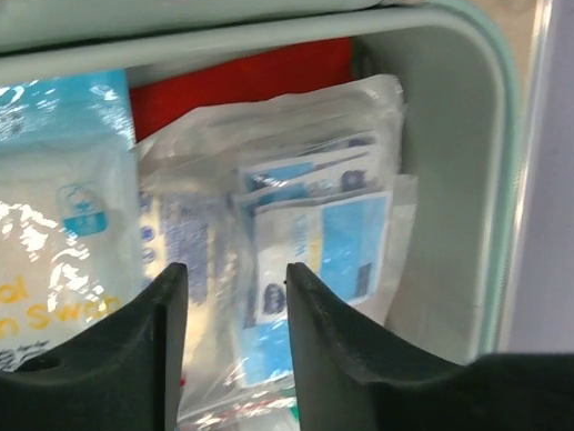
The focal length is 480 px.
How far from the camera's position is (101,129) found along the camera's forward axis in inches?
5.93

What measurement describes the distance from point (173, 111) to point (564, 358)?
15.5cm

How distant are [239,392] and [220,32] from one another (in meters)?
0.143

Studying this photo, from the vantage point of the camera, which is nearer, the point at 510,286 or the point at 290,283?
the point at 290,283

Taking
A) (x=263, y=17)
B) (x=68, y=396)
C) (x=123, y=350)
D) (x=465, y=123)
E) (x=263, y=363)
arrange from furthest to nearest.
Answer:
1. (x=263, y=363)
2. (x=465, y=123)
3. (x=263, y=17)
4. (x=123, y=350)
5. (x=68, y=396)

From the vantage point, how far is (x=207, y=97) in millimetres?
175

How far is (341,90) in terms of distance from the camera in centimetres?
18.2

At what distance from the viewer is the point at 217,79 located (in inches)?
6.97

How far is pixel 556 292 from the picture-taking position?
34.2 centimetres

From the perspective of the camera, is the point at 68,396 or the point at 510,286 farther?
the point at 510,286

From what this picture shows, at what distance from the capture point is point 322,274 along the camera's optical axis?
182mm

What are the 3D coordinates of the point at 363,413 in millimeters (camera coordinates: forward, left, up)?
(62, -9, -25)

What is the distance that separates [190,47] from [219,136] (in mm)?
59

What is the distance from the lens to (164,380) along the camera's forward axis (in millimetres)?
106

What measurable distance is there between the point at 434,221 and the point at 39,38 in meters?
0.156

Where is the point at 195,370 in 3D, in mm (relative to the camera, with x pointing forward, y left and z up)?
(193, 37, -63)

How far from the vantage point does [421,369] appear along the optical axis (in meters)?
0.070

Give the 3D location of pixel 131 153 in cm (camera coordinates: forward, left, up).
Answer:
(15.7, 5.2, 2.1)

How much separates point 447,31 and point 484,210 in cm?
6.3

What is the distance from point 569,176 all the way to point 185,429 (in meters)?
0.270

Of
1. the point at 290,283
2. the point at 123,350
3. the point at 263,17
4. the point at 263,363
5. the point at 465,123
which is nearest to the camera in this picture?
the point at 123,350

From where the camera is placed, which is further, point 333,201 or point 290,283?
point 333,201

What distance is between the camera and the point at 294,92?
18.5 cm
